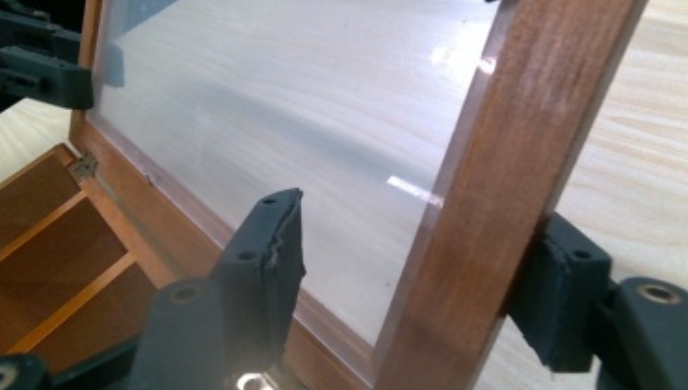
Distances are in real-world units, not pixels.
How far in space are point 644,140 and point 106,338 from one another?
0.831 ft

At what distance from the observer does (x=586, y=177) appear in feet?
0.601

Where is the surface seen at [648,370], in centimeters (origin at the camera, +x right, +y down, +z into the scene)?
(4.0, 2.3, 5.1)

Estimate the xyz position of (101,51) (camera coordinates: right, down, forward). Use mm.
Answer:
(-133, -79, 227)

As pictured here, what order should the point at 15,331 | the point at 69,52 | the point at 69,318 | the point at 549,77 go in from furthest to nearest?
1. the point at 69,52
2. the point at 15,331
3. the point at 69,318
4. the point at 549,77

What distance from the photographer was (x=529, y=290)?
7.6 centimetres

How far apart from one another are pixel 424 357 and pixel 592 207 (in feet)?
0.438

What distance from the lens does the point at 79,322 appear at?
154 mm

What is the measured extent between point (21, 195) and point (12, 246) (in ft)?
0.181

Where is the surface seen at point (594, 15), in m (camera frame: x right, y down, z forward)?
(0.039, -0.028, 0.061)

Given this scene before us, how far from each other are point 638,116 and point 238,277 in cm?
21.5

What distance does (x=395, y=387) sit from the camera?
8.7 centimetres

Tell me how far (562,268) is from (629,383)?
0.019 meters

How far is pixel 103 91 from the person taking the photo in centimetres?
22.5

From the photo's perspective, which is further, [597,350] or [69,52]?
[69,52]

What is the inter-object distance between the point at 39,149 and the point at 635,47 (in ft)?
1.526

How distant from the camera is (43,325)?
0.152 m

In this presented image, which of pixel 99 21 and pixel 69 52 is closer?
pixel 99 21

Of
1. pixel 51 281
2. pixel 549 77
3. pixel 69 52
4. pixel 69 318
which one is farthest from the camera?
pixel 69 52

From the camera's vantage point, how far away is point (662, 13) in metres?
0.238

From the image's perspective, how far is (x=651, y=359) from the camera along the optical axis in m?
0.051

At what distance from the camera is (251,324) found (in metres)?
0.074

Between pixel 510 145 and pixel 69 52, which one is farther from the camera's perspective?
pixel 69 52
